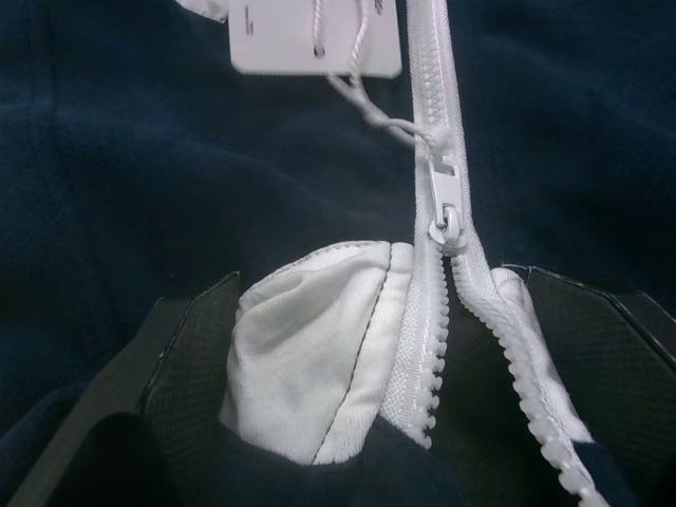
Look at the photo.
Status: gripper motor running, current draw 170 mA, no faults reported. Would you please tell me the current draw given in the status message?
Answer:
The reported current draw is 170 mA.
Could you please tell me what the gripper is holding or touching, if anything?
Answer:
The gripper's fingers appear to be touching the dark navy and white fabric on either side of the zipper.
Give me the depth of pixel x=162, y=360. Write numbers in words.
Answer:
six centimetres
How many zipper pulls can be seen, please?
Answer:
One zipper pull.
What is the depth value of pixel x=574, y=399? Write numbers in words.
Answer:
eight centimetres
Estimate the distance from the camera to pixel x=436, y=162. Write numbers in words.
Answer:
eleven centimetres
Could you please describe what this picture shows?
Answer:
A close-up of dark navy fabric with a partly open white zipper, white fabric lining and a white tag on a string, with dark gripper fingers at either side.
Distance from camera: which is greater, pixel x=200, y=448 or the zipper at pixel x=433, y=211?
Answer:
the zipper at pixel x=433, y=211
